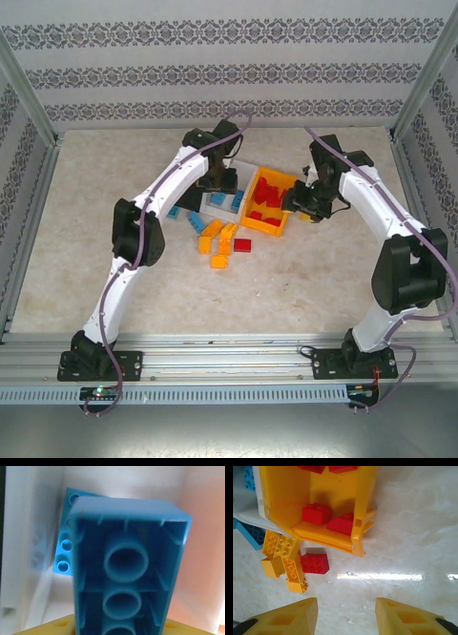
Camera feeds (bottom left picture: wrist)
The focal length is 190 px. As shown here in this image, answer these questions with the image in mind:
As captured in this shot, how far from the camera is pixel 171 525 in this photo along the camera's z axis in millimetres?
63

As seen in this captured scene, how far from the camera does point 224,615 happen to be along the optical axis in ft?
0.331

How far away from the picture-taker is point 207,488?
12.8cm

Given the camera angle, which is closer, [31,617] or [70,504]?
[31,617]

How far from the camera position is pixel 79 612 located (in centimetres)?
6.7

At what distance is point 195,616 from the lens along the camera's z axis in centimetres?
12.1

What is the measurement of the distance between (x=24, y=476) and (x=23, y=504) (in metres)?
0.011

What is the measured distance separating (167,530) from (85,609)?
4.1 centimetres

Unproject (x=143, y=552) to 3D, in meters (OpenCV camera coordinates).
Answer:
(0.010, 0.001, 0.059)

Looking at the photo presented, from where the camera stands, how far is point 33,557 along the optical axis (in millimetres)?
95

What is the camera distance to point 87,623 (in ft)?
0.262

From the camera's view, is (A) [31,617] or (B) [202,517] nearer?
(A) [31,617]

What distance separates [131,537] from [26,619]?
0.075 m

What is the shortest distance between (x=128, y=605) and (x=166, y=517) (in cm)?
3.6

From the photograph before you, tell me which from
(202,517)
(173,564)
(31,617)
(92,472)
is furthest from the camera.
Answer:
(92,472)

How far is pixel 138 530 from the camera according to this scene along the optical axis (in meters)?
0.067

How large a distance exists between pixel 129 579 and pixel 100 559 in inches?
0.52

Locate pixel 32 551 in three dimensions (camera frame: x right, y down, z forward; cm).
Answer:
(-3.9, 0.0, 9.2)

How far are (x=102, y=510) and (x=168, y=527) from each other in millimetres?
23

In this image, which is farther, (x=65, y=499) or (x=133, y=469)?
(x=133, y=469)

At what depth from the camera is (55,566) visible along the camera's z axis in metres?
0.140

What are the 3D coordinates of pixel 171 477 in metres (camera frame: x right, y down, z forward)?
(0.049, -0.060, 0.158)

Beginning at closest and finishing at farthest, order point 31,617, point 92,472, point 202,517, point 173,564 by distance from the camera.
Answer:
point 173,564 → point 31,617 → point 202,517 → point 92,472
